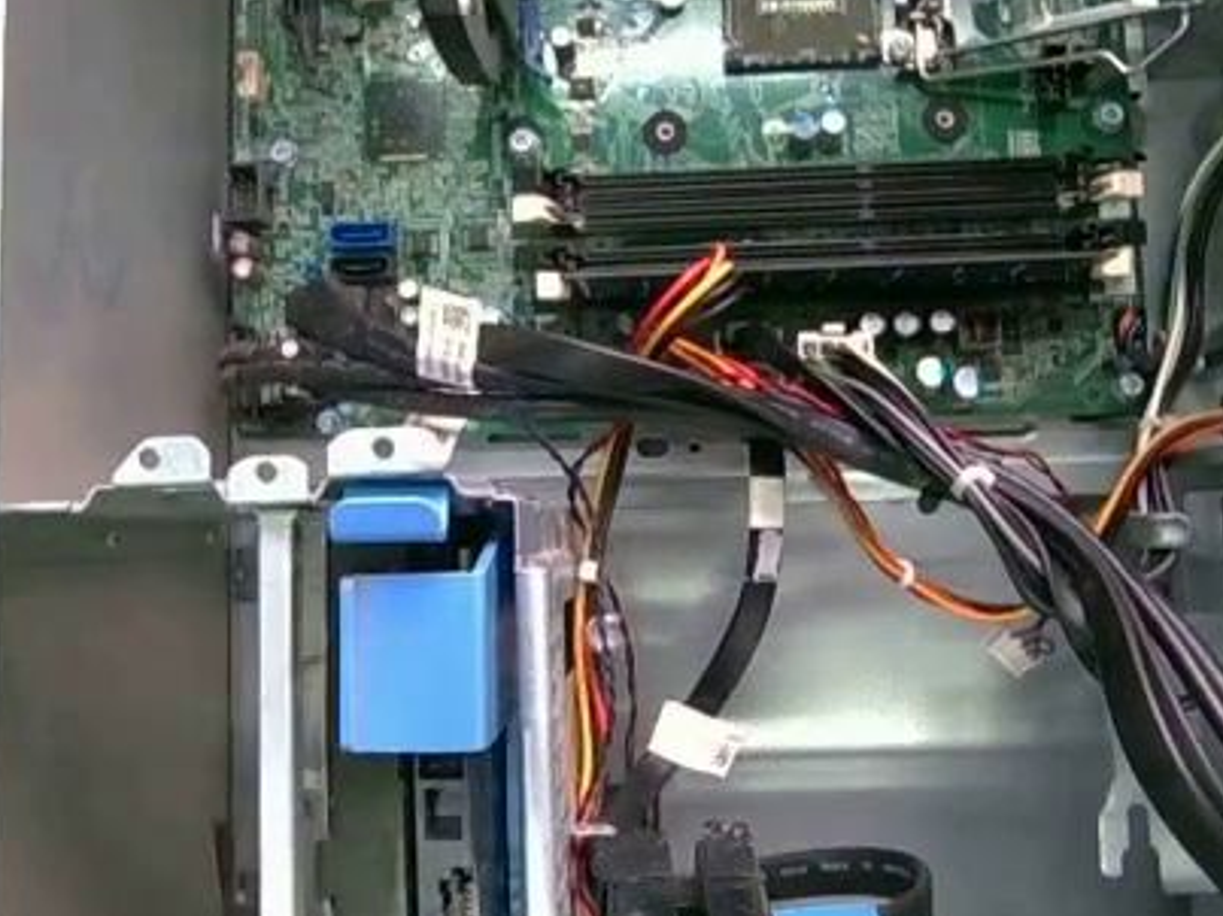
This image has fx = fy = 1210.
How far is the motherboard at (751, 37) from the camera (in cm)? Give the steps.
Actual size: about 24.2 cm
Edges: (235, 21), (1133, 49)
Size in the image = sqrt((1133 - 235)^2 + (49 - 21)^2) = 898 px
Distance from the camera = focal length * actual size / size in the image = 1210 * 24.2 / 898 = 32.6 cm
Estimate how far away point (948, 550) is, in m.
0.33
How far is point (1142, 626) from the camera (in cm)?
22.8
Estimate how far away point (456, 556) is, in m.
0.19
